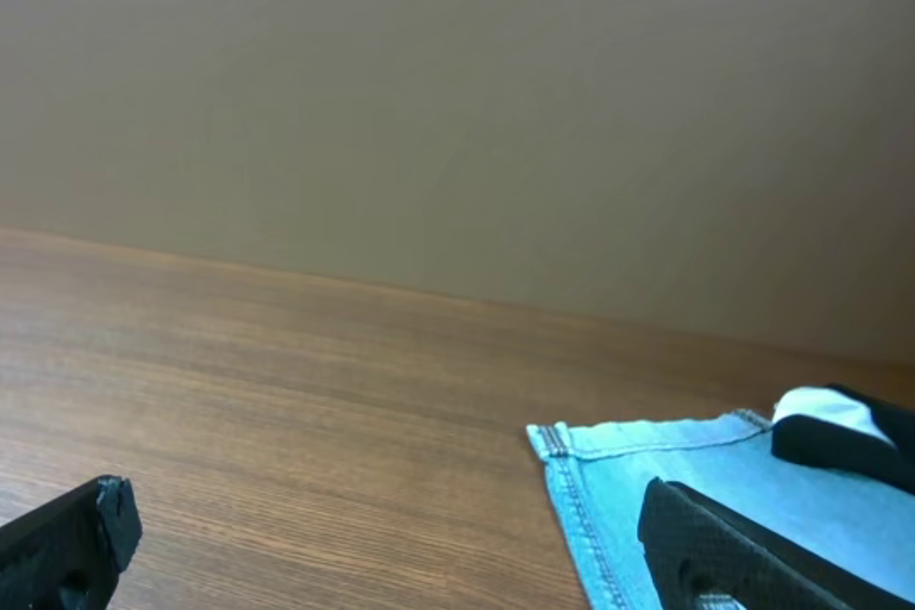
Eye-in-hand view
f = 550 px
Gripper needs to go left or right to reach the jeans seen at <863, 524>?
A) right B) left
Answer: A)
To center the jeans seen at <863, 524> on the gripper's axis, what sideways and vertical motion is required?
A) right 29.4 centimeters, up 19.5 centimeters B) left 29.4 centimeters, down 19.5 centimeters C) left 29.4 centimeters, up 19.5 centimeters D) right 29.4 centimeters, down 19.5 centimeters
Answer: D)
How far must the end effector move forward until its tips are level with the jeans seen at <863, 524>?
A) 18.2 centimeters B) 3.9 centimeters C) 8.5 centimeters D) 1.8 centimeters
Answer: A)
